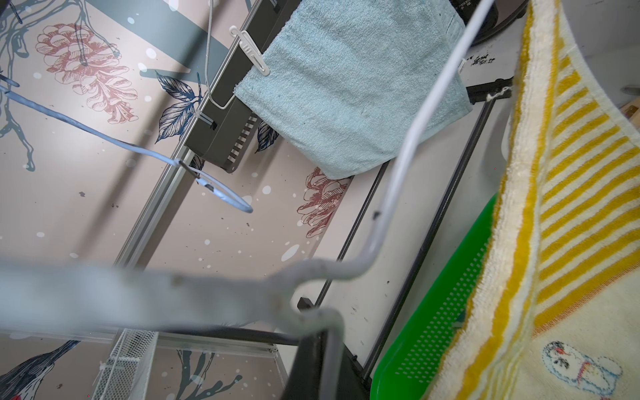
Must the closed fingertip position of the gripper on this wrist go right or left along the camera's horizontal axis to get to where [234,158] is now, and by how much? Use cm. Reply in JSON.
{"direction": "left", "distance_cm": 15.2}

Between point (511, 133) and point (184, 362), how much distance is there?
2.323 ft

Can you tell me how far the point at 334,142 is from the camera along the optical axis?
1.439 feet

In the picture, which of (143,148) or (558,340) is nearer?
(558,340)

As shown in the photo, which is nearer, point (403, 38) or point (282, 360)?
point (403, 38)

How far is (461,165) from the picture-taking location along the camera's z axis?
1.409 feet

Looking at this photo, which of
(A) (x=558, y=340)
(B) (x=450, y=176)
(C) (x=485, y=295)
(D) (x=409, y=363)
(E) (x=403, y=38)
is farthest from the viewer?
(B) (x=450, y=176)

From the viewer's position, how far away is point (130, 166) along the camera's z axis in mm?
470

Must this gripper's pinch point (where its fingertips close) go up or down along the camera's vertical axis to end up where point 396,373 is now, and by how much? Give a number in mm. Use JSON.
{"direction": "down", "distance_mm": 173}

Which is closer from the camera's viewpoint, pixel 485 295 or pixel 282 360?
pixel 485 295

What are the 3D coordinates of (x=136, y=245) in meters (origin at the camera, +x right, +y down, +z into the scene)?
(-0.380, 0.097, 0.468)

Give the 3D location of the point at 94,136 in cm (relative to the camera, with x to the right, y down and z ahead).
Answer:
(-43.5, -10.7, 43.6)

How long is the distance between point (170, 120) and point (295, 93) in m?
0.302

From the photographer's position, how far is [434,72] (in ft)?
1.184

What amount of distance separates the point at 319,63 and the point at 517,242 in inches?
12.95

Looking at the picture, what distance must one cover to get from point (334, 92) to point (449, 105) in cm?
20.2

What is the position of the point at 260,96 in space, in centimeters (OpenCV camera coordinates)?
(-9.6, -15.3, 37.0)

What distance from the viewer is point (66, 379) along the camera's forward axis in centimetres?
38.8

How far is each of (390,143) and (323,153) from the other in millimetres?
135

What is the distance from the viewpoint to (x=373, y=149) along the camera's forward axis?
45.7 centimetres

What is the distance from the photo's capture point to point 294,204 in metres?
0.662

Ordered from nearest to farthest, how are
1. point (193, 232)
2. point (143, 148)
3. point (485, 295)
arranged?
point (485, 295) < point (143, 148) < point (193, 232)

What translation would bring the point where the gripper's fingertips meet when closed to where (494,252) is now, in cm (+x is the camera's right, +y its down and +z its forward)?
(9.3, -2.2, 2.4)

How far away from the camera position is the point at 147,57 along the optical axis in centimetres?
44.9

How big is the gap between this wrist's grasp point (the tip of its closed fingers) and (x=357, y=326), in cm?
42.8

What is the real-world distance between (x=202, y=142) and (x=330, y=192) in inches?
14.97

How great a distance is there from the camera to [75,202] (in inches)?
17.31
